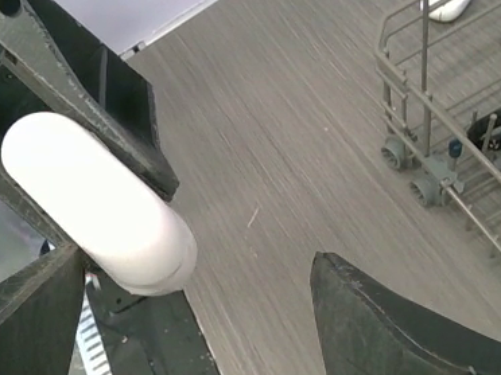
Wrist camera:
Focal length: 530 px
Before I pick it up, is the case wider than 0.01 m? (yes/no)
yes
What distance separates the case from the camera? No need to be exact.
Roughly 0.14 m from the viewpoint.
